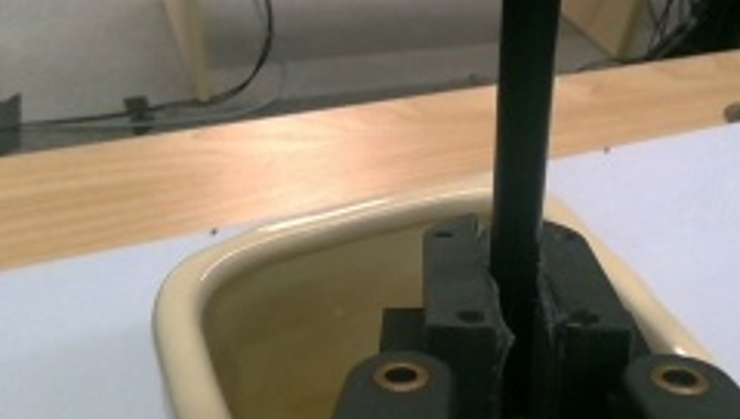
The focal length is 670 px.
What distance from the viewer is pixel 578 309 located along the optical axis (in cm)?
8.0

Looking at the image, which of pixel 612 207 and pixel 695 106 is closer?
pixel 612 207

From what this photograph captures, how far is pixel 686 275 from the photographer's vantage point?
0.276 metres

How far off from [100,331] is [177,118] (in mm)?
1424

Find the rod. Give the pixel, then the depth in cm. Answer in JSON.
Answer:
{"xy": [525, 130], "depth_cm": 8.2}

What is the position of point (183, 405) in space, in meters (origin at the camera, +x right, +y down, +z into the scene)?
(-0.026, 0.027, 0.094)

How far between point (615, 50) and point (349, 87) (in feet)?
2.606

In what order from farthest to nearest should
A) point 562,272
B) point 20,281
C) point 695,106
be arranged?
point 695,106 → point 20,281 → point 562,272

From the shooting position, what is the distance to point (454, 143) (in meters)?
0.374

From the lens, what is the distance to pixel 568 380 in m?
0.077

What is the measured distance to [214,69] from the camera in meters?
1.753

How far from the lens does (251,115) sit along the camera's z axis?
161.2 cm

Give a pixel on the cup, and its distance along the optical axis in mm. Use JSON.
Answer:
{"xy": [288, 321], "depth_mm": 132}

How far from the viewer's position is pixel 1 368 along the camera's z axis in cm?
22.5

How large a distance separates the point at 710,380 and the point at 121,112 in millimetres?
1660

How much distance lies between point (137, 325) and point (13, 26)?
190.0cm

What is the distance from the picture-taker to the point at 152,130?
155.5 cm

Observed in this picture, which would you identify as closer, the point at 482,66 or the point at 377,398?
the point at 377,398

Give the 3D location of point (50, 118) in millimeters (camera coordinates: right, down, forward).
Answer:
(-700, -196, 1570)
